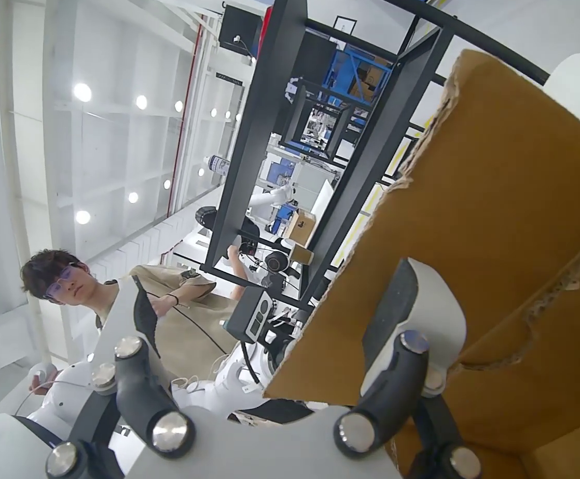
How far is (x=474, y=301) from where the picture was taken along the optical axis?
128mm

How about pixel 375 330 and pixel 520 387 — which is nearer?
pixel 375 330

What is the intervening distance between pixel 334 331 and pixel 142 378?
0.098 meters

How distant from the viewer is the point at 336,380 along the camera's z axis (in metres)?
0.154

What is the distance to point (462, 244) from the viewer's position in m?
0.114

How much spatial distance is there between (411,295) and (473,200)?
55 millimetres

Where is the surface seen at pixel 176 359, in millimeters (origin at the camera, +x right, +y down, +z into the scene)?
(-359, 382, 753)

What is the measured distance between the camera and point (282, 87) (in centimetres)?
72.8

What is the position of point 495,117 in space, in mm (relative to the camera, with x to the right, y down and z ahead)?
(75, -45, 92)

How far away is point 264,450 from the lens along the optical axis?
5.3 centimetres

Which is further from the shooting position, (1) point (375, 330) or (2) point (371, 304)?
(2) point (371, 304)

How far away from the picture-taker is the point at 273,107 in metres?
0.714

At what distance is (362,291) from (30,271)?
1.113 metres

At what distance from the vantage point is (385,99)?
2.369 ft

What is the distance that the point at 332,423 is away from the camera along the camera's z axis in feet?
0.194

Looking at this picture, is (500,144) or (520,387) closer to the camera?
(500,144)

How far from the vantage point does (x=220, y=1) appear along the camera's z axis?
8.636 feet

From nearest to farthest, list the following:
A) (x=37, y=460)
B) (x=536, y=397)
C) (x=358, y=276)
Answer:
(x=358, y=276) < (x=536, y=397) < (x=37, y=460)

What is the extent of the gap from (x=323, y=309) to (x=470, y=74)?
0.116 metres

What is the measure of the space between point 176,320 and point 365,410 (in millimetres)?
902

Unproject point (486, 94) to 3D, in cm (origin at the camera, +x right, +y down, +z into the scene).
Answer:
(7.1, -5.2, 9.0)

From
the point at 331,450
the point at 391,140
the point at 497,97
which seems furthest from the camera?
the point at 391,140

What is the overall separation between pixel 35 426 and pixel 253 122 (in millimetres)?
693
